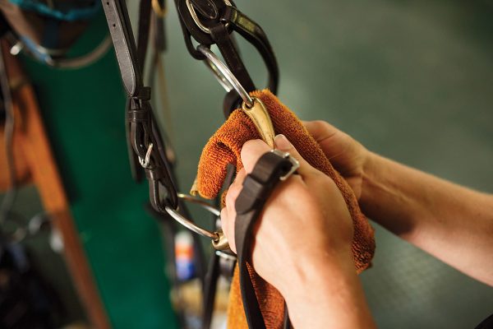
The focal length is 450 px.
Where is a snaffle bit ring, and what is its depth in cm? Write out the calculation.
Pixel: (194, 227)
Edge pixels: (177, 195), (228, 247)
Size in the image = √((228 - 177)² + (247 - 195)²) = 73 px
True size ≈ 6.4 cm
Depth = focal length × true size / size in the image = 450 × 6.4 / 73 = 39.5 cm
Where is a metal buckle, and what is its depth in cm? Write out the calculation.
Pixel: (291, 159)
Edge pixels: (279, 150), (292, 173)
Size in the image = √((292 - 279)² + (173 - 150)²) = 26 px
True size ≈ 1.9 cm
Depth = focal length × true size / size in the image = 450 × 1.9 / 26 = 32.9 cm
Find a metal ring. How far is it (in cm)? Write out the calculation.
Pixel: (224, 75)
Edge pixels: (199, 44), (252, 106)
Size in the image = √((252 - 199)² + (106 - 44)²) = 82 px
True size ≈ 6.5 cm
Depth = focal length × true size / size in the image = 450 × 6.5 / 82 = 35.7 cm
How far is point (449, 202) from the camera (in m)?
0.475
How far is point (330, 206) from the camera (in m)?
0.330
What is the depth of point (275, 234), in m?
0.322
